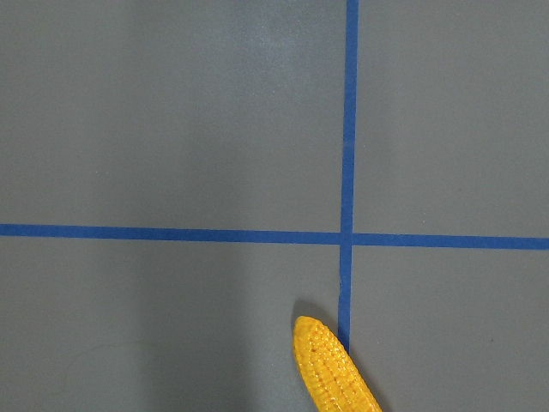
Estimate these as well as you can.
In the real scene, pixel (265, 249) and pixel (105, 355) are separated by 15.5 centimetres, point to point.
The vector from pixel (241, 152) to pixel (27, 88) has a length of 18.2 centimetres.
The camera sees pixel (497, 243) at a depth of 32.0 centimetres.
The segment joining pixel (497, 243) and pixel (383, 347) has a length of 12.4 centimetres.
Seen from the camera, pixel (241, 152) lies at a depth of 32.1 centimetres.
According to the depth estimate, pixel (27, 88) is 32.1 centimetres from the camera.
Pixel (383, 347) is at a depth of 31.9 centimetres.
